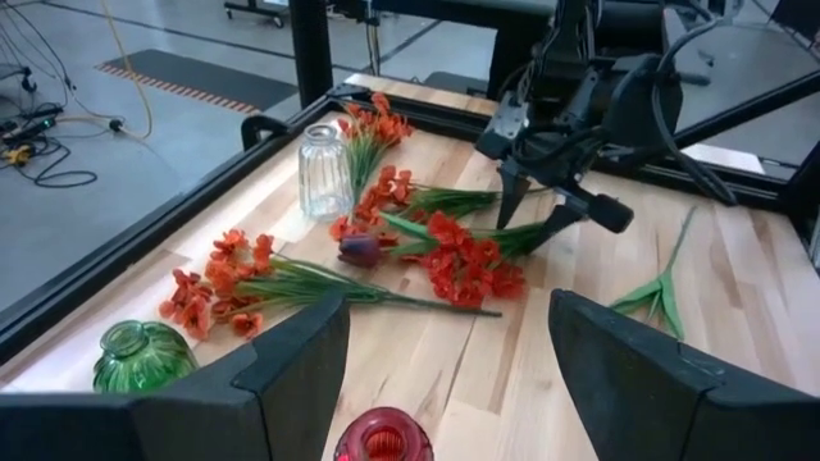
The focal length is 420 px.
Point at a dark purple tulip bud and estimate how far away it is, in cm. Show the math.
Position in the image: (360, 251)
Opposite edges: (340, 246), (380, 254)
Size in the image = sqrt((380 - 340)^2 + (254 - 246)^2) = 41 px
Physical size: about 4.4 cm
Depth = focal length * physical size / size in the image = 420 * 4.4 / 41 = 45.1 cm
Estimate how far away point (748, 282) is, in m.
0.473
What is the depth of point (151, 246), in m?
0.455
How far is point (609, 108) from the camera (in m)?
0.348
